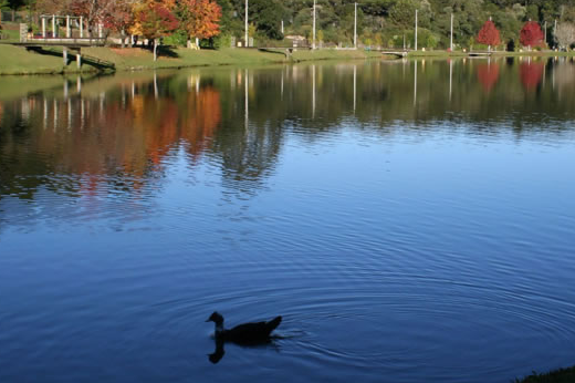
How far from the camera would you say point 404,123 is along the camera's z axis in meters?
36.8

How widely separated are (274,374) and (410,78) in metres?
60.4

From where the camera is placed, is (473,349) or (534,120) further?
(534,120)

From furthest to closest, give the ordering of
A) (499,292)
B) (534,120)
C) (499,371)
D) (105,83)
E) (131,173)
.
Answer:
(105,83), (534,120), (131,173), (499,292), (499,371)

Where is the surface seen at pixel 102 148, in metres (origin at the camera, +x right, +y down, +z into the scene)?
(-6.01, -1.39, 27.57)

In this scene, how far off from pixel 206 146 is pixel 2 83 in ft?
89.2

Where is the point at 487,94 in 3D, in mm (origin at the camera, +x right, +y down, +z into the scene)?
(12400, -6011, 51561)

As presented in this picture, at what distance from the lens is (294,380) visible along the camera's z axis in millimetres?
10200

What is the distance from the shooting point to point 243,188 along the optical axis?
21.6m

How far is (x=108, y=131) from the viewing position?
31501mm

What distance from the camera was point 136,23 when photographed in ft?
237

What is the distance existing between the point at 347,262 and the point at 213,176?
8.95 m

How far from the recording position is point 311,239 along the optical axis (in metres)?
16.4

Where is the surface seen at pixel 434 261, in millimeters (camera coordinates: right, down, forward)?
(2626, 1259, 14984)

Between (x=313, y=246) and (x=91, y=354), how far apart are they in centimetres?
593

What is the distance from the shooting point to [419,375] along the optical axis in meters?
10.3

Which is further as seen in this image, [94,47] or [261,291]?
[94,47]

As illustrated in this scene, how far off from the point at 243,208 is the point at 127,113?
19.3 meters

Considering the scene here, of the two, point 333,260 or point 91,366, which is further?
point 333,260

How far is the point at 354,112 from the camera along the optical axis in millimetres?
41026

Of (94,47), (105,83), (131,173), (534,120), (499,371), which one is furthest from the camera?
(94,47)

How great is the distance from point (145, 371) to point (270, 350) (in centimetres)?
165

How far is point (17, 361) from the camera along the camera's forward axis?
10654 mm
